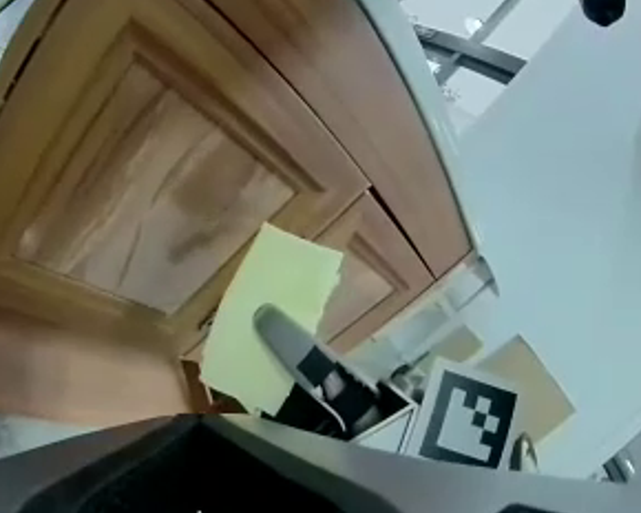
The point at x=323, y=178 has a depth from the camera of 286mm.
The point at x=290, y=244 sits 261mm from the camera.
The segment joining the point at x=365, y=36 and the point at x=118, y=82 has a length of 169mm.
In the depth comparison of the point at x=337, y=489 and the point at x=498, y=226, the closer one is the point at x=337, y=489.
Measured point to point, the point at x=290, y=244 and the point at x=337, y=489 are 205mm apart.
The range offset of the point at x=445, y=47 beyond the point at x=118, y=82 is 3568mm.
